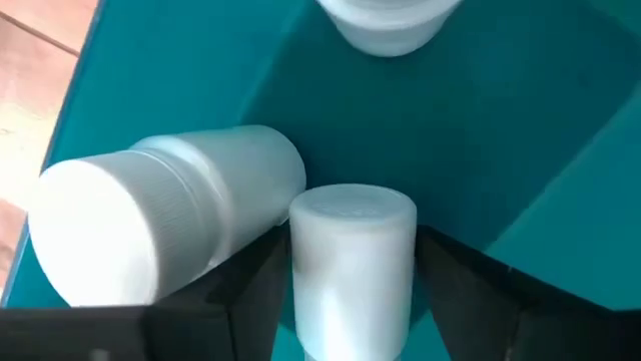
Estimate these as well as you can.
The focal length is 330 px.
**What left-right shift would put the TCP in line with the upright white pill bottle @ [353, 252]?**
2 millimeters left

